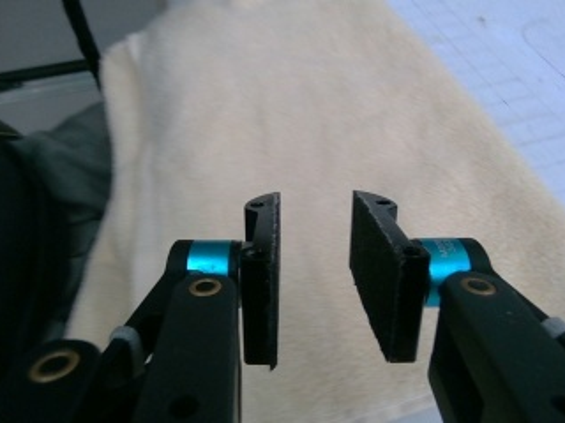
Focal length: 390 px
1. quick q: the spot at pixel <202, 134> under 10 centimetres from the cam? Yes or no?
no
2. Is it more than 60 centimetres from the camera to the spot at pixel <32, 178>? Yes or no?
no
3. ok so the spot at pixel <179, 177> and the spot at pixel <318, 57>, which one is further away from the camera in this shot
spot at pixel <318, 57>
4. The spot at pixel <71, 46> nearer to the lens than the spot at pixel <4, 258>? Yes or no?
no
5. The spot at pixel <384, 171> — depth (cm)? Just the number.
23.0
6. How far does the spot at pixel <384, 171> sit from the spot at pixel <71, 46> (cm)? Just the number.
152.0
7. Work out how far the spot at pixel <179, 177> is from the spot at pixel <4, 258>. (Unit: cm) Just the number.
12.3
